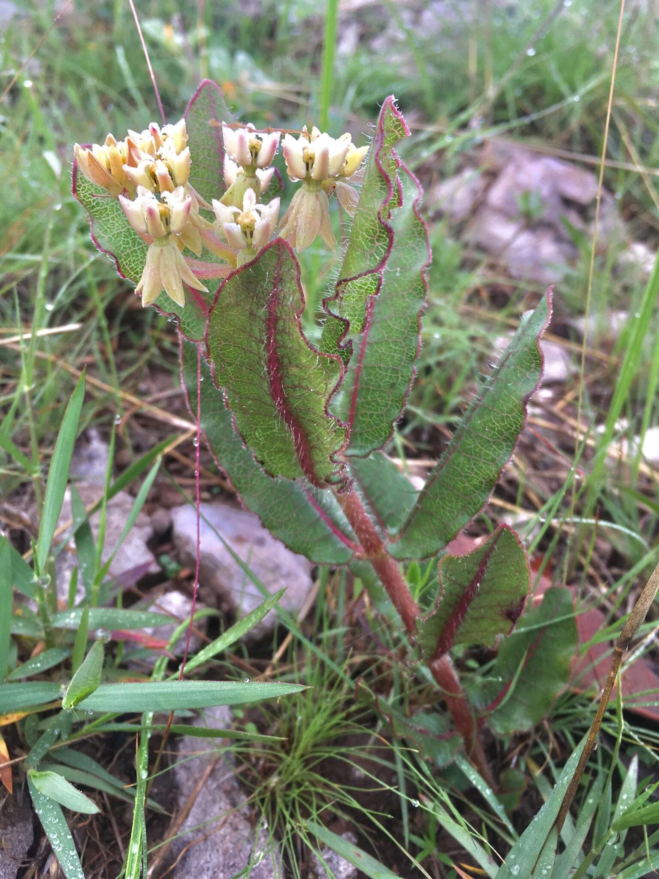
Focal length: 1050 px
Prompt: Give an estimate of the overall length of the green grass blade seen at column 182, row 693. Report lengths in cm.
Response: Roughly 9.3 cm at its longest.

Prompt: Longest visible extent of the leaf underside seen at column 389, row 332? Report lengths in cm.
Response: It's 9.2 cm long.

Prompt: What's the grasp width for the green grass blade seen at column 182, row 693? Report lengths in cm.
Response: I'd estimate 0.8 cm.

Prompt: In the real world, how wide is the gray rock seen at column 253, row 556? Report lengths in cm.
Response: Probably around 3.9 cm.

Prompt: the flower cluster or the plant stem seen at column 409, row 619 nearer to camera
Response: The nearer one is the flower cluster.

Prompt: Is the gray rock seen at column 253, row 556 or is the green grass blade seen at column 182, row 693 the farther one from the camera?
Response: It's the gray rock.

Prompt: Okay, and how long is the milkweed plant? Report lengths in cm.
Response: Around 22.1 cm, longest side.

